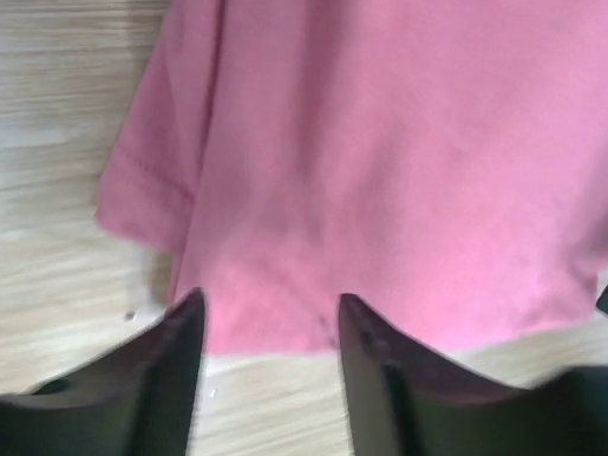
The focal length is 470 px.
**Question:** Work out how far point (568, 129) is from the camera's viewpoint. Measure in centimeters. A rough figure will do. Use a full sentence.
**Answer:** In camera coordinates, point (568, 129) has a depth of 18 cm.

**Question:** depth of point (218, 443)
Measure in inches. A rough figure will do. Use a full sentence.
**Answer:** In camera coordinates, point (218, 443) has a depth of 11 in.

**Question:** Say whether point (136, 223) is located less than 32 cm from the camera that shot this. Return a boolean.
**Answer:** true

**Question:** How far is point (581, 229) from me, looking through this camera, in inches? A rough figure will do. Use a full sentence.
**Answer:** From the lens, point (581, 229) is about 9 in away.

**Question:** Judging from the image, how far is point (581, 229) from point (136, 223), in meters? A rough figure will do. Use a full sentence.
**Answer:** The estimated distance from point (136, 223) to point (581, 229) is 0.20 m.

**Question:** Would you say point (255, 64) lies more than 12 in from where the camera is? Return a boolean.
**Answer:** false

